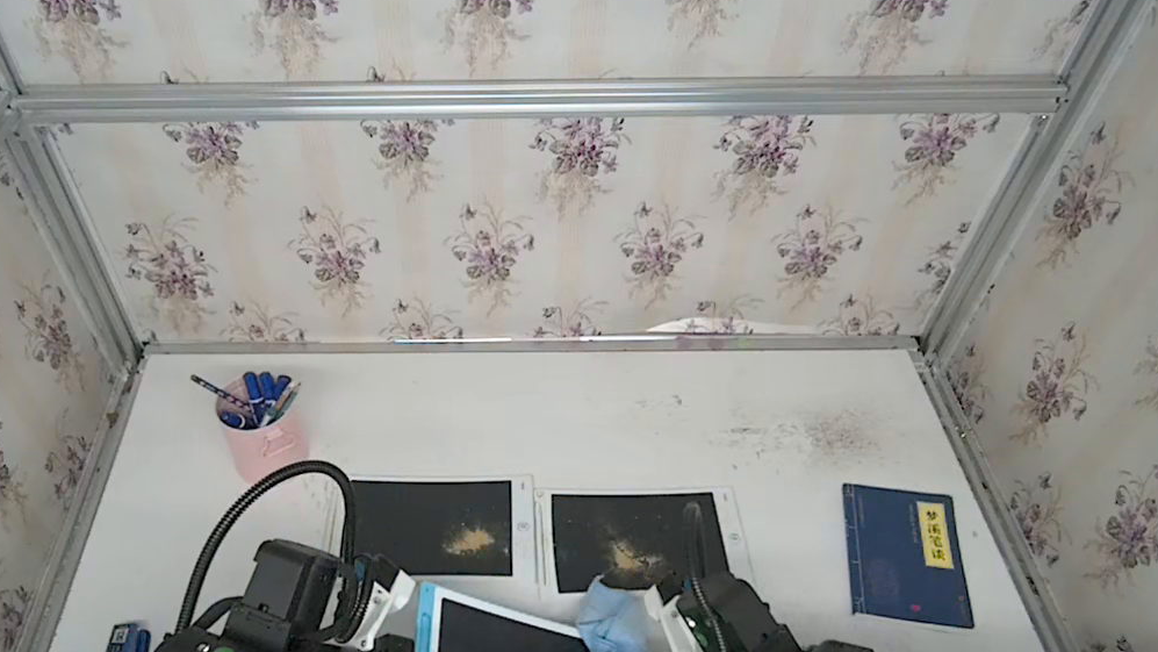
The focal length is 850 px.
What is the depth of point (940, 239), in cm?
116.1
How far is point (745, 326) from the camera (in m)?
1.284
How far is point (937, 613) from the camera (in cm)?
95.5
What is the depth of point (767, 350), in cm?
125.4
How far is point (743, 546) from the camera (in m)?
1.020
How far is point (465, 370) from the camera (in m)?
1.255
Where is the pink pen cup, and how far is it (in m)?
(279, 443), 1.013 m
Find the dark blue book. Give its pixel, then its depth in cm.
(906, 564), 100.3 cm
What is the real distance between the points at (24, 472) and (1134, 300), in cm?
126.7
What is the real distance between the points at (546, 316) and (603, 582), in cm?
45.0
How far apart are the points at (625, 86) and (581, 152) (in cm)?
10.7
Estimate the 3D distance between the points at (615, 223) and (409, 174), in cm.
28.1
